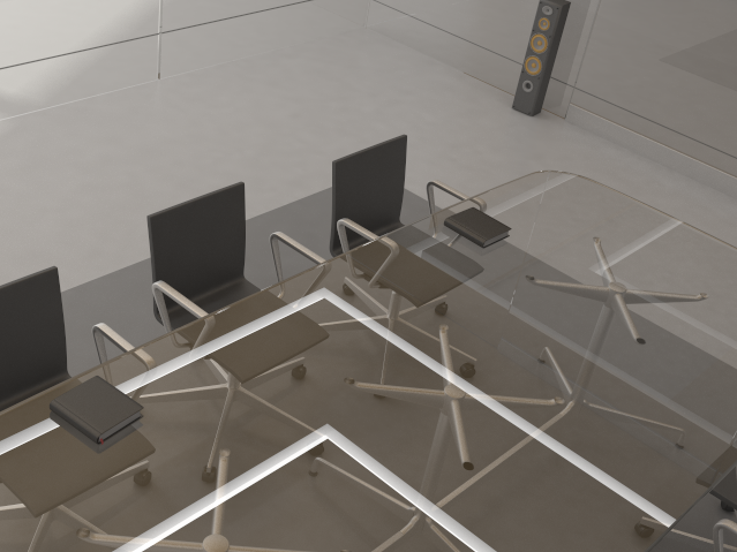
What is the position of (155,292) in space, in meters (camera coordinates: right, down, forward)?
(-0.70, 0.05, 3.30)

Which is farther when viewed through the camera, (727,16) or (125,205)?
(727,16)

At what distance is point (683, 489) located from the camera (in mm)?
2736

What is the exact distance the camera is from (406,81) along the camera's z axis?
6.67 metres

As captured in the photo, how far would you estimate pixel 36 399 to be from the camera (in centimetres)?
262

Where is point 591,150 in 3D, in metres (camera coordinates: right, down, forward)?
(1.31, -0.74, 6.20)

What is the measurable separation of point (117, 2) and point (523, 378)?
3.67m

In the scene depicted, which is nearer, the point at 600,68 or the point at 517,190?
the point at 517,190

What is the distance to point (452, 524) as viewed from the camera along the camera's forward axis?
2491mm

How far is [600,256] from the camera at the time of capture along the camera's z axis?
3695mm

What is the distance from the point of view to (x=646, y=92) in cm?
610

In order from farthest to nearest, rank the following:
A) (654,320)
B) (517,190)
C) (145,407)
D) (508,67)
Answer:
(508,67), (517,190), (654,320), (145,407)

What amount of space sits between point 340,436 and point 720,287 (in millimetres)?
1646

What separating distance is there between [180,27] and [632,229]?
3.29 m

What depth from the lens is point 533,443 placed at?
2.79m

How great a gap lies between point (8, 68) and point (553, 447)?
3.79 meters

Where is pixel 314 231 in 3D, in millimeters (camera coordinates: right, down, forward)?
(-263, -216, 4941)

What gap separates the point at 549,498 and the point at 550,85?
432cm

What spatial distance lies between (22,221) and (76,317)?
2.58ft

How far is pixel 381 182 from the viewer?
408 centimetres

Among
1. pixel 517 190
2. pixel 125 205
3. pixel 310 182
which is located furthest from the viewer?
pixel 310 182

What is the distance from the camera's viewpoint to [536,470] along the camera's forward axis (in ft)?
8.87

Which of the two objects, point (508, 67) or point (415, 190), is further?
point (508, 67)
